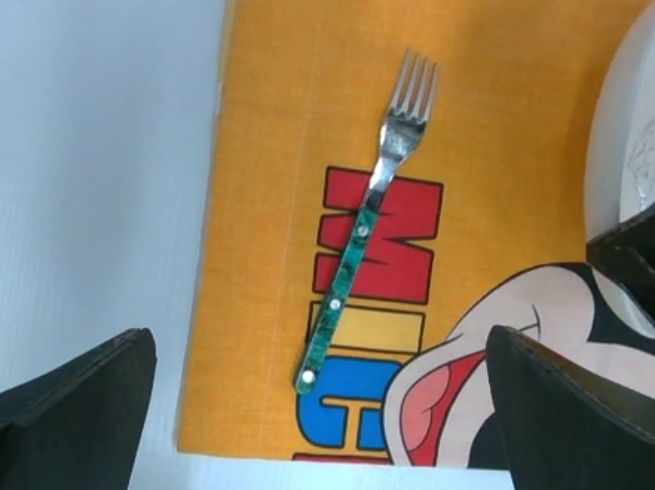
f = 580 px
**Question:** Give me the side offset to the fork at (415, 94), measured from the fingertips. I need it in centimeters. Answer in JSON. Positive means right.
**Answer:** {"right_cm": 5.6}

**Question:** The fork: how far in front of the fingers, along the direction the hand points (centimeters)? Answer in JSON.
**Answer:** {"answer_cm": 21.9}

